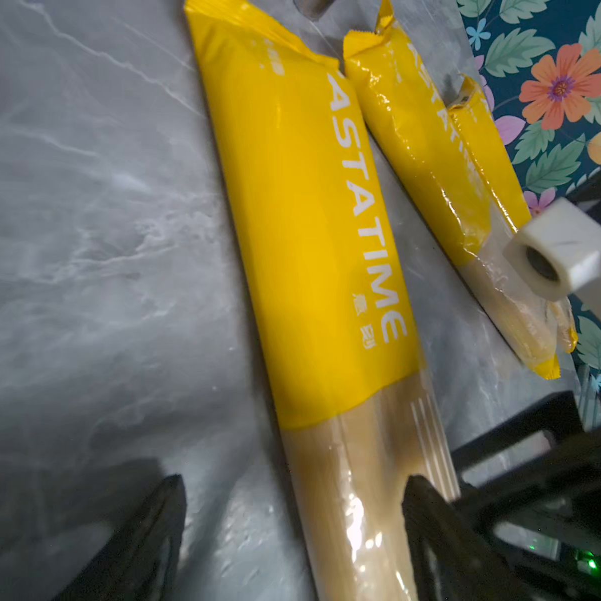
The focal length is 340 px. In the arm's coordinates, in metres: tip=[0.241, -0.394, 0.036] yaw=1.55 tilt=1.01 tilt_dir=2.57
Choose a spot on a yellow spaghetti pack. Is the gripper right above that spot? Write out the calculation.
Yellow spaghetti pack: pixel (472, 214)
Going straight down, the gripper lands at: (245, 487)
Offset right in the image ≈ 0.159 m
Offset up in the image ≈ 0.151 m
Image right, in the arm's axes = (cos(yaw), sin(yaw)) = (cos(1.55), sin(1.55)) = (0.021, 1.000)
Image up, in the arm's axes = (-sin(yaw), cos(yaw)) = (-1.000, 0.021)
Move = offset right * image right + offset up * image up = 0.159 * (0.021, 1.000) + 0.151 * (-1.000, 0.021) = (-0.148, 0.162) m
Target = tip + move = (0.241, -0.394) + (-0.148, 0.162) = (0.093, -0.232) m
Length of the move = sqrt((-0.148)^2 + 0.162^2) = 0.219 m
Lined up (within 0.02 m)? 0.219 >= 0.02, so no
